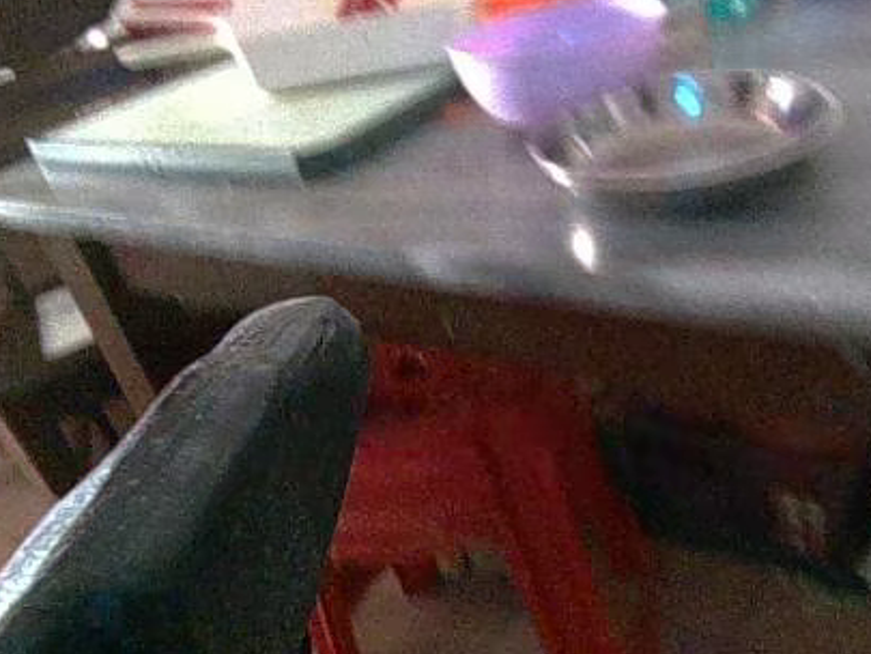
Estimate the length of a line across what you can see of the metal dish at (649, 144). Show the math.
Physical size ≈ 14.3 cm
Edge pixels: (544, 171), (834, 98)
Size in the image = √((834 − 544)² + (171 − 98)²) = 299 px
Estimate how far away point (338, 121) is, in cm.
59.5
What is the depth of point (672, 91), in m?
0.49
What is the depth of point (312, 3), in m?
0.71
